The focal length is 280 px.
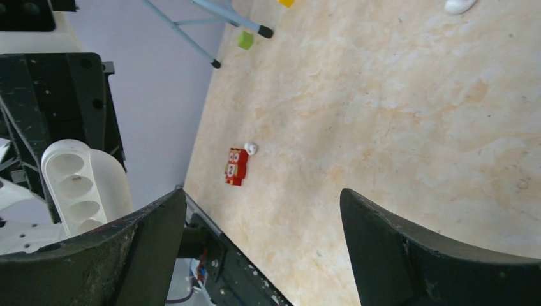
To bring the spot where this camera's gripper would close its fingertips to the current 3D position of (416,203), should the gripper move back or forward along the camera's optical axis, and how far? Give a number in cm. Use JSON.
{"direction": "forward", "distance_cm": 10.1}

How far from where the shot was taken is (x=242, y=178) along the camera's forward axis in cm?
52.2

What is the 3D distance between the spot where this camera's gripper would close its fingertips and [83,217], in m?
0.11

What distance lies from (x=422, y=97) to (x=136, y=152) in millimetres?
729

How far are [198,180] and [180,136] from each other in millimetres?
189

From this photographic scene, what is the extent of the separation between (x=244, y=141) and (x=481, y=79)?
0.39 meters

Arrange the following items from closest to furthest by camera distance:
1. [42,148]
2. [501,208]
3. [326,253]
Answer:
[42,148] < [501,208] < [326,253]

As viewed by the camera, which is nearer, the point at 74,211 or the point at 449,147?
the point at 74,211

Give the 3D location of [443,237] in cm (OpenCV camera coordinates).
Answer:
(5.4, 2.6, 8.5)

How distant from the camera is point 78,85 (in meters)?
0.20

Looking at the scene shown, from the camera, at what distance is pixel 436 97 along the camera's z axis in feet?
0.83

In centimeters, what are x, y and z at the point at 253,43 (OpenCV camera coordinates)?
(-3.7, -24.5, 60.3)

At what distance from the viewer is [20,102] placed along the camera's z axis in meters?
0.18

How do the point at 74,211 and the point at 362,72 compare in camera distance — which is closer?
the point at 74,211

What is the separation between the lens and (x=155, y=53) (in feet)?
2.45

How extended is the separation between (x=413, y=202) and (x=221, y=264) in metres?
0.38

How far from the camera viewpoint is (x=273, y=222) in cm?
41.9

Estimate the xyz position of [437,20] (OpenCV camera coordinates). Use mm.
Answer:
(164, -132, 268)

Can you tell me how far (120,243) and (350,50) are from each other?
13.87 inches

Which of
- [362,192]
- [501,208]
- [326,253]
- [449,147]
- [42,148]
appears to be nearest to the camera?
[42,148]

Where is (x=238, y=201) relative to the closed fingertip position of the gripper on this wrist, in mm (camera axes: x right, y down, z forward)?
(-57, 67, 372)

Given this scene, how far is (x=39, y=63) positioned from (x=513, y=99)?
35.5cm

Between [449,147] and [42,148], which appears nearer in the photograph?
[42,148]

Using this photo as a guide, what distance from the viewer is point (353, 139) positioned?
324mm

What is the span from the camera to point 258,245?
0.44 metres

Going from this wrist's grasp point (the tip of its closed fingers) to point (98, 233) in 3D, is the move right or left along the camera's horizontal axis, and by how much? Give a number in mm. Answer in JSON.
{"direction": "left", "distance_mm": 51}

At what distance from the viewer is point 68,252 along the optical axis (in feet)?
0.21
